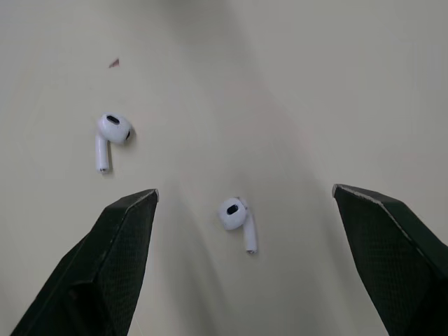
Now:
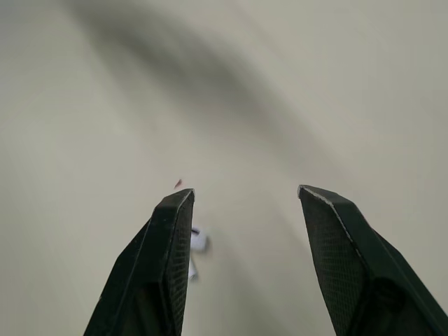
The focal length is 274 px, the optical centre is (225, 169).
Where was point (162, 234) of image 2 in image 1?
on the gripper
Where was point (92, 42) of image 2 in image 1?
out of view
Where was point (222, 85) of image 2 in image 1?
out of view
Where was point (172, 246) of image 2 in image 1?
on the gripper
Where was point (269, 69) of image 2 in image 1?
out of view
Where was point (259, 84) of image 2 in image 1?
out of view
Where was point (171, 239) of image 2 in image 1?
on the gripper
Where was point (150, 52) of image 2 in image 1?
out of view
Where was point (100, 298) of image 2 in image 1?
on the gripper
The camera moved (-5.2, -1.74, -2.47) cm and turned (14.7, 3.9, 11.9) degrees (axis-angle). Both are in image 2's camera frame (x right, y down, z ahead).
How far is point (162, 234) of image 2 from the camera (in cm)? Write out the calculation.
In image 1: it moves with the camera, so can't triangulate
Depth by eye ≈ 6.9 cm
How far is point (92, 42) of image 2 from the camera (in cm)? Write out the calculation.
In image 1: out of view, so can't triangulate
Depth by eye ≈ 22.0 cm
